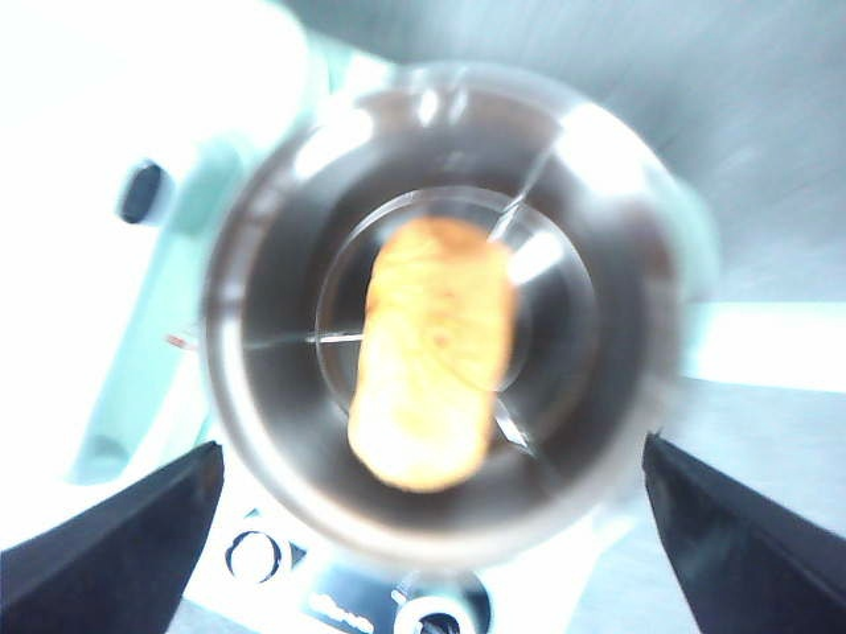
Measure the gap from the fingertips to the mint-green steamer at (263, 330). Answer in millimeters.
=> 105 mm away.
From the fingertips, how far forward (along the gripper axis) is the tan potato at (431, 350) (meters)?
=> Approximately 0.072 m.
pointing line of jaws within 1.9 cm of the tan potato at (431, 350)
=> Yes.
